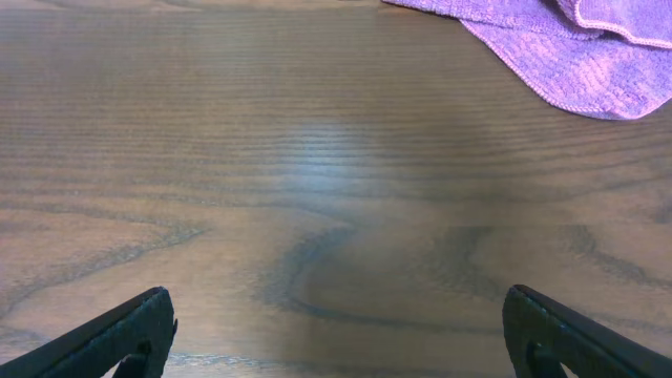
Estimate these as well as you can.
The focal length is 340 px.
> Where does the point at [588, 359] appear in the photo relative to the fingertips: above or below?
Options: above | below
below
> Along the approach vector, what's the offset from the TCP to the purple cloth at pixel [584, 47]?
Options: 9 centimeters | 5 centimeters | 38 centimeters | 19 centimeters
19 centimeters
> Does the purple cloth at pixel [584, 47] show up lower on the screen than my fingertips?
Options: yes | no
no
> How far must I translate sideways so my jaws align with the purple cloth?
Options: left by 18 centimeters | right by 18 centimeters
right by 18 centimeters
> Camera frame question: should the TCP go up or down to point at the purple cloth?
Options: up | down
up
